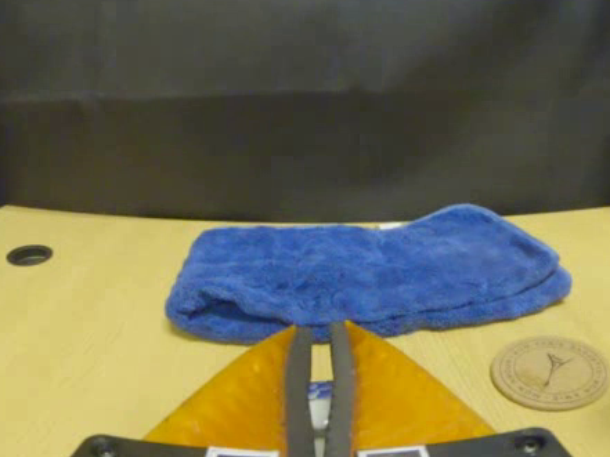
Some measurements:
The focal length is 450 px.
Which one's nearer, the folded blue towel at 371,275 or the round tan coaster at 551,374?
a: the folded blue towel
b: the round tan coaster
b: the round tan coaster
Along the viewing direction, how far away is the surface at 570,380?
a: 6 inches
b: 11 inches
c: 21 inches
b: 11 inches
what depth is the surface at 278,113 at
a: 14 inches
b: 21 inches
b: 21 inches
What depth does the camera see the surface at 80,191 at?
a: 48 inches
b: 22 inches
b: 22 inches
